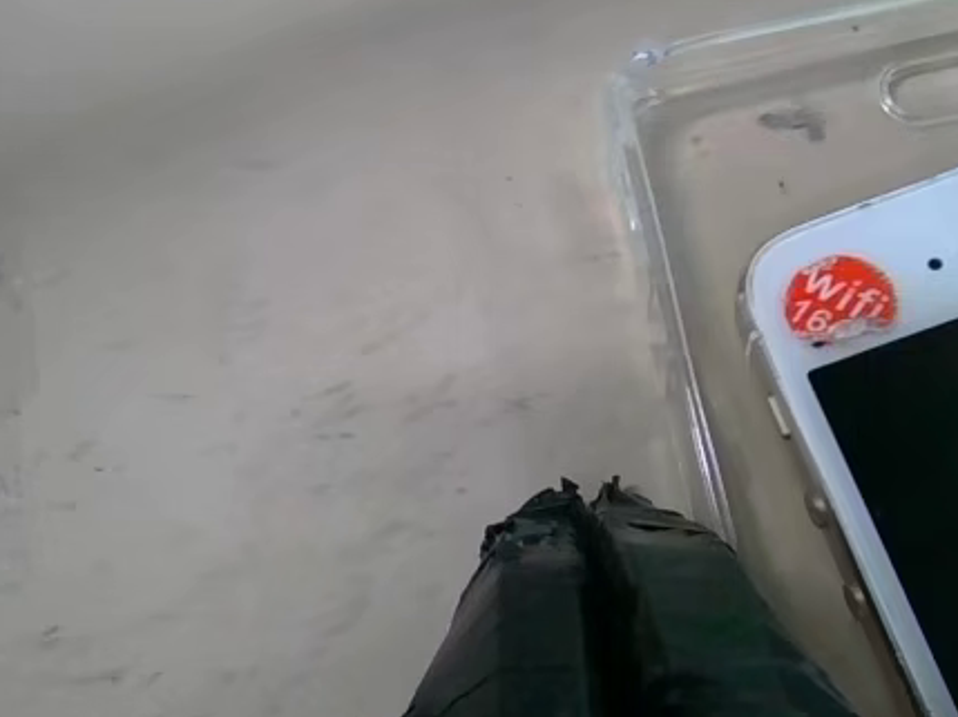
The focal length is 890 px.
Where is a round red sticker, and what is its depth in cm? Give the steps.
Pixel: (840, 295)
Opposite edges: (786, 307), (894, 286)
Size in the image = √((894 - 786)² + (307 - 286)²) = 110 px
Physical size ≈ 1.3 cm
Depth = focal length · physical size / size in the image = 890 · 1.3 / 110 = 10.5 cm
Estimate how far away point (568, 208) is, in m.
0.11
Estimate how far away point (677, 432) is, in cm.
10.1
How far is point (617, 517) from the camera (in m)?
0.09
